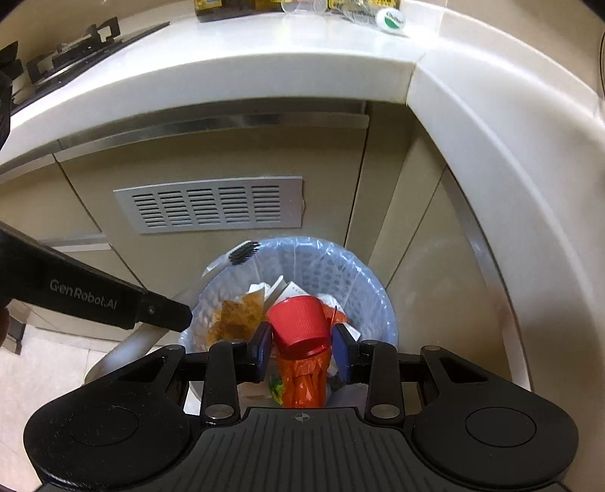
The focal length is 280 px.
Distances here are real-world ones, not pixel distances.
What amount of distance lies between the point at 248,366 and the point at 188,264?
348 millimetres

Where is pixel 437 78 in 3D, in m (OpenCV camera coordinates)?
(0.091, -0.120, 0.143)

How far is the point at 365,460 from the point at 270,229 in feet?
1.045

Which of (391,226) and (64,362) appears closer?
(391,226)

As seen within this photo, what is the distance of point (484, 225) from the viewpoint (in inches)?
4.57

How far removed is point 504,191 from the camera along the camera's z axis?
0.326 ft

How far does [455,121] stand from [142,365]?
0.184 m

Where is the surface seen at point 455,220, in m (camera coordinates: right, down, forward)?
(0.110, -0.029, 0.178)

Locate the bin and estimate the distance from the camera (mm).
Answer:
[363, 288], 336 mm

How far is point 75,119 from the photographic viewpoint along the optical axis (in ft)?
0.577

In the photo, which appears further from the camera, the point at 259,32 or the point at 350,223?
the point at 350,223

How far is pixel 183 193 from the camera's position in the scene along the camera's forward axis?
296 millimetres

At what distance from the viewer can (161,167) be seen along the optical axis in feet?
0.868

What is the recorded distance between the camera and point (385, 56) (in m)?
0.161

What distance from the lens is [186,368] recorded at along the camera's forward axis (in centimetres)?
8.4

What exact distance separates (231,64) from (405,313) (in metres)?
0.273

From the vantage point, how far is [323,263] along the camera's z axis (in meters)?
0.365

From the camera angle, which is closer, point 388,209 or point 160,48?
point 160,48
